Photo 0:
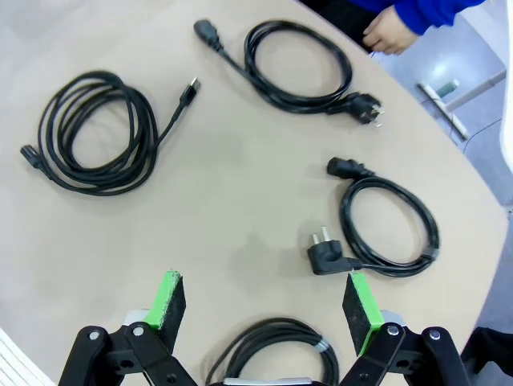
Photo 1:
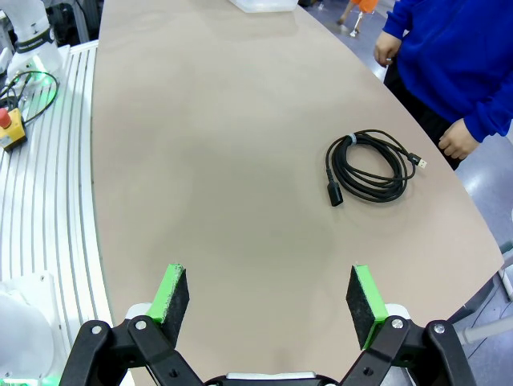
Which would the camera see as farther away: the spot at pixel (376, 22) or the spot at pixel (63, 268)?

The spot at pixel (376, 22)

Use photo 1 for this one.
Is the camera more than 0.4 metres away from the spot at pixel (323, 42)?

Yes

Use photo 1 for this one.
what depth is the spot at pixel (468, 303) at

0.809 metres

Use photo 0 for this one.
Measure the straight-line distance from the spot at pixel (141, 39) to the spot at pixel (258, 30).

0.153 metres

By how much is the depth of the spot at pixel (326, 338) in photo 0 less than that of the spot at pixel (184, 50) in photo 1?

0.269 metres

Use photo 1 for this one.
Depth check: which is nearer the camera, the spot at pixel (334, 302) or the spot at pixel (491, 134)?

The spot at pixel (334, 302)

